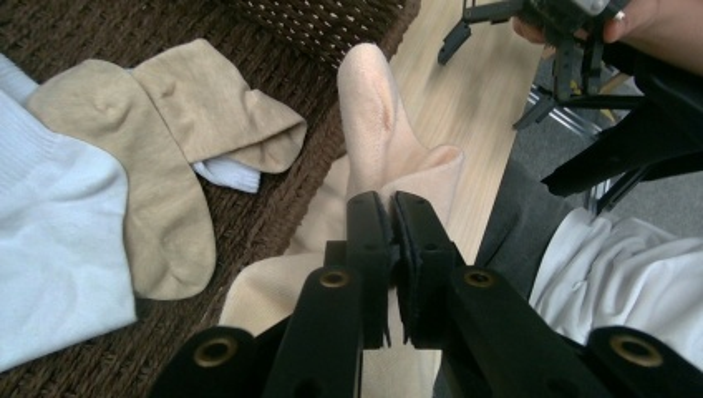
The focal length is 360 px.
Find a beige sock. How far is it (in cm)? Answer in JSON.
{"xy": [92, 103], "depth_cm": 22.1}
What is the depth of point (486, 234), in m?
0.433
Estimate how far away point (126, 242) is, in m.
0.230
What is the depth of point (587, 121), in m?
1.314
